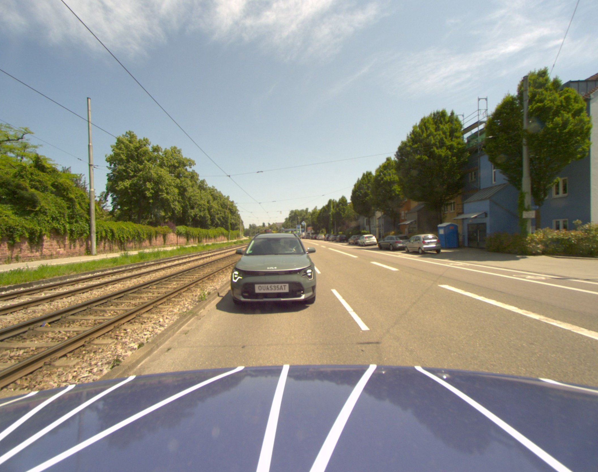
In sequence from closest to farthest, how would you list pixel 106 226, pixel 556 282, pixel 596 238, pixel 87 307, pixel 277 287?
pixel 277 287, pixel 87 307, pixel 556 282, pixel 596 238, pixel 106 226

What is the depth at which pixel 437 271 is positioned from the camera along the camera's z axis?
10.7 meters

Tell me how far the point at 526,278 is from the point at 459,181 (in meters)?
17.6

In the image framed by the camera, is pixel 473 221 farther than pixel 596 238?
Yes

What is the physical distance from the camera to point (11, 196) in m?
13.8

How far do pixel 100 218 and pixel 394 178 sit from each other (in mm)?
34315

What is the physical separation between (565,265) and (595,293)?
7427mm

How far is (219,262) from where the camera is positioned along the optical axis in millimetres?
16345

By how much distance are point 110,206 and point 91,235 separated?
59.7ft

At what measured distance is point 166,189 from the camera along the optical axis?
33.4 meters

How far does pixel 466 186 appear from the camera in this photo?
87.8ft

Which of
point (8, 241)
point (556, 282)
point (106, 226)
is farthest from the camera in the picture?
point (106, 226)

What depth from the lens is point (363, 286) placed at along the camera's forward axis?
798 cm

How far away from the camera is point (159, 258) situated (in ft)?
55.8

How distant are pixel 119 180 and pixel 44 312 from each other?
1332 inches

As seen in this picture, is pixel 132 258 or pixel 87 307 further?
pixel 132 258

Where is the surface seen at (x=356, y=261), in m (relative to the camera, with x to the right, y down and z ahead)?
(3.19, 1.44, 14.76)

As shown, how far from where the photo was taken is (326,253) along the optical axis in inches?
822

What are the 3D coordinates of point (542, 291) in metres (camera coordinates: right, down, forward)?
(6.55, 1.51, 7.28)

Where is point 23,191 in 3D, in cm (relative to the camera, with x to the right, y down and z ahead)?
(-1555, -253, 1371)

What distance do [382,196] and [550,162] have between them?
21514 mm

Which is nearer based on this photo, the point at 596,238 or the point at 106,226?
the point at 596,238

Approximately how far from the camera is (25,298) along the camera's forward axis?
7.05m
